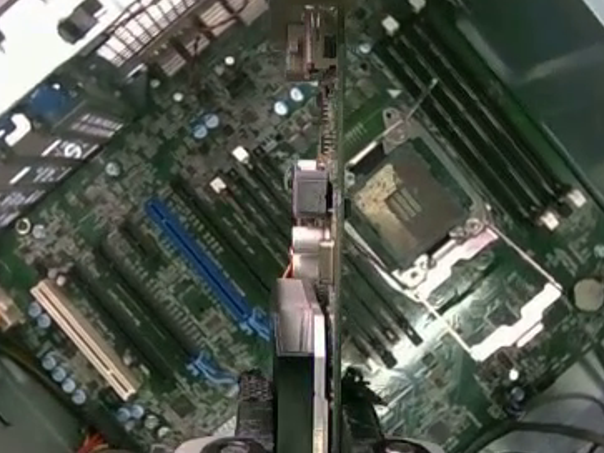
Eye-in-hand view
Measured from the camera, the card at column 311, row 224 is 15.3 cm away.
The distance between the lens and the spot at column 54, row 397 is 39.4 cm.
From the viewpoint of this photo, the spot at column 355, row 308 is 40.0 cm away.
